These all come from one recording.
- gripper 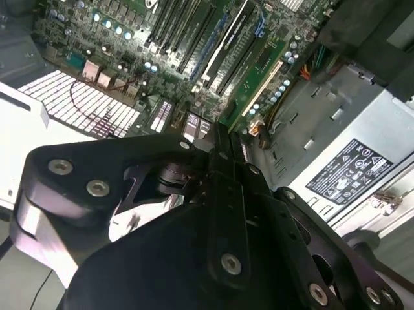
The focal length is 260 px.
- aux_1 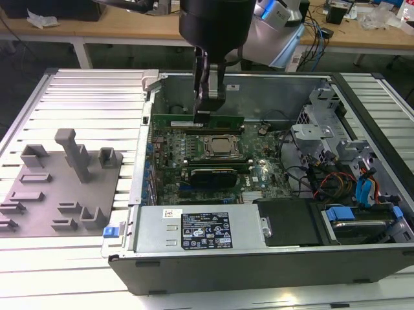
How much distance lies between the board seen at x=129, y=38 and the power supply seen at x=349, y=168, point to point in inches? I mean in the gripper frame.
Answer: 11.4 inches
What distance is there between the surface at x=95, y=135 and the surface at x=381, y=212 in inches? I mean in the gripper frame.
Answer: 18.6 inches
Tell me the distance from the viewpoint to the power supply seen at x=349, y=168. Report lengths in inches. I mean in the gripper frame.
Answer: 9.3 inches
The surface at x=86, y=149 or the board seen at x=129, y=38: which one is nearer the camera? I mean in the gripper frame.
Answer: the surface at x=86, y=149
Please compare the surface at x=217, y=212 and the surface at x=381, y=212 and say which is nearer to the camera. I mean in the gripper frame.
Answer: the surface at x=217, y=212
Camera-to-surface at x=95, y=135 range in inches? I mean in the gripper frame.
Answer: 9.6 inches
